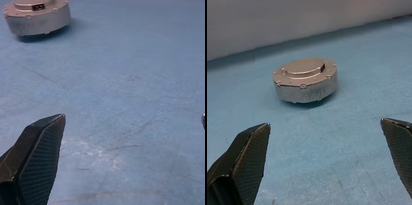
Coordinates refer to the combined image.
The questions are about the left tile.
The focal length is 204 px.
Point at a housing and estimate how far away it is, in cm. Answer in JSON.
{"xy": [37, 15], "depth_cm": 28.5}
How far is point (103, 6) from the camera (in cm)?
41.7
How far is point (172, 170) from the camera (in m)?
0.14
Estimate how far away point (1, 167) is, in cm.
6.2
